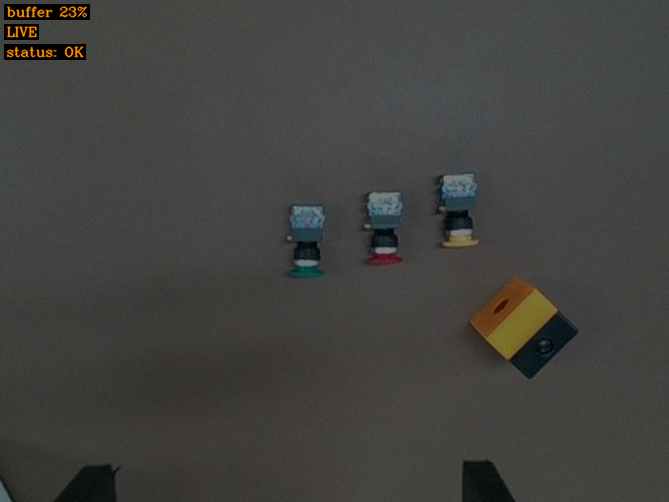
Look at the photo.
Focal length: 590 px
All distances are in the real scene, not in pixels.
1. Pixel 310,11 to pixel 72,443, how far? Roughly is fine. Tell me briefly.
Straight-line distance, pixel 310,11 to pixel 72,443: 56 cm.
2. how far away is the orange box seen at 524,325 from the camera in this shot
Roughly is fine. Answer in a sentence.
The z-distance from the camera to the orange box seen at 524,325 is 59 cm.
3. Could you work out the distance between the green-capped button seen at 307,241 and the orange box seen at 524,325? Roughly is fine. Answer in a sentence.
The distance from the green-capped button seen at 307,241 to the orange box seen at 524,325 is 24 cm.
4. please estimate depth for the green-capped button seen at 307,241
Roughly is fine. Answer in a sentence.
The green-capped button seen at 307,241 sits 63 cm from the camera.
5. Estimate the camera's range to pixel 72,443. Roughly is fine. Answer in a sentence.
Pixel 72,443 sits 68 cm from the camera.
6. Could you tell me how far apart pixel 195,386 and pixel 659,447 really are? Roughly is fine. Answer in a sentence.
The direct distance between pixel 195,386 and pixel 659,447 works out to 55 cm.
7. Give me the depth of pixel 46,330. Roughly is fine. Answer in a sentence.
The camera is separated from pixel 46,330 by 66 cm.
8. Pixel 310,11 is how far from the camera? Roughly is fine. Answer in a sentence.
The photo places pixel 310,11 at a depth of 62 cm.
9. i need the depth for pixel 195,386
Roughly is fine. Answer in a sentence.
In this image, the depth of pixel 195,386 is roughly 68 cm.
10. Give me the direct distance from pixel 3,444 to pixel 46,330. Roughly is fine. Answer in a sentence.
Pixel 46,330 lies at a distance from pixel 3,444 of about 15 cm.
